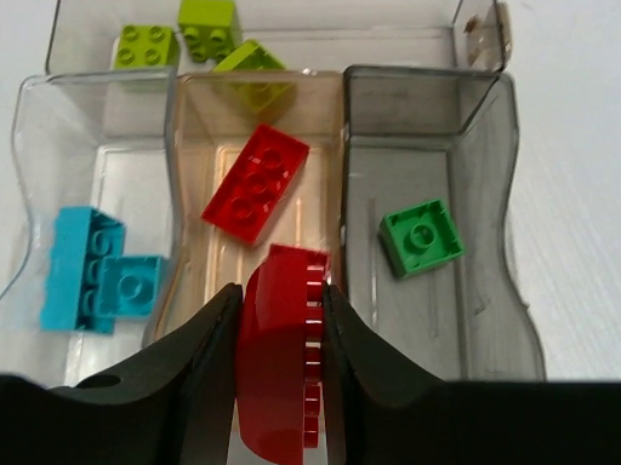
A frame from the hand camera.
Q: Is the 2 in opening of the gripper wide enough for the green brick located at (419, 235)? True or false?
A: true
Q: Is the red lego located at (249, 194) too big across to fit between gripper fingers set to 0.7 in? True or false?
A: true
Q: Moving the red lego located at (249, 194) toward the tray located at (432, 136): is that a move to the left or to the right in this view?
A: right
